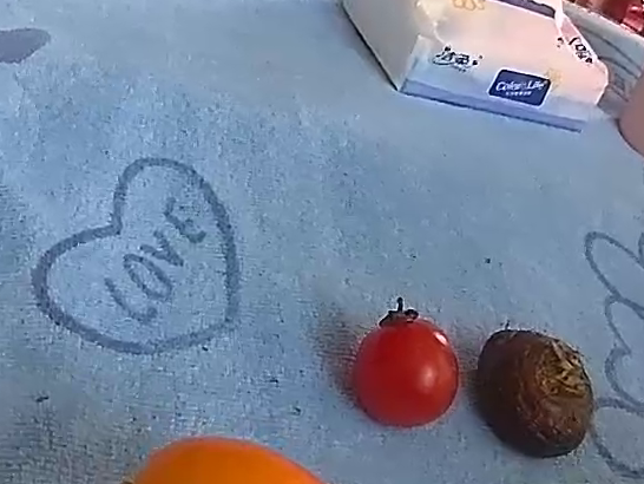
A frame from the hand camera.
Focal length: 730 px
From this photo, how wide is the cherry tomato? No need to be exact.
3 cm
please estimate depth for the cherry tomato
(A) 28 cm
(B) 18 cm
B
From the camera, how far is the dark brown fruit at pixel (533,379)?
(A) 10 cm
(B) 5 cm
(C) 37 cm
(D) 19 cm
D
